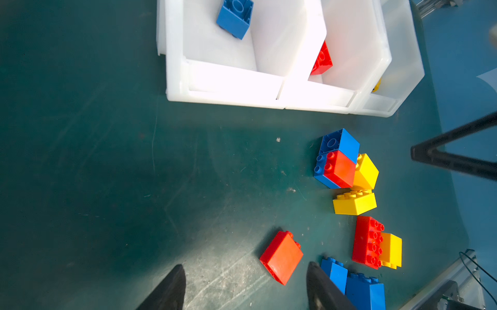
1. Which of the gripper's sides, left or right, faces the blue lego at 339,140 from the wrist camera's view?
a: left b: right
b
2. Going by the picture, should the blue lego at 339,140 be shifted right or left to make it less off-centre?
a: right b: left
b
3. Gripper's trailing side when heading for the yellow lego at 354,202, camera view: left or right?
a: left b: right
a
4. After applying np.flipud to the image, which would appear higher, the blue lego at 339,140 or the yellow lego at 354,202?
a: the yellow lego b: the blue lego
a
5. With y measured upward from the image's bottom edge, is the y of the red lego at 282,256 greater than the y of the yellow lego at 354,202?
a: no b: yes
a
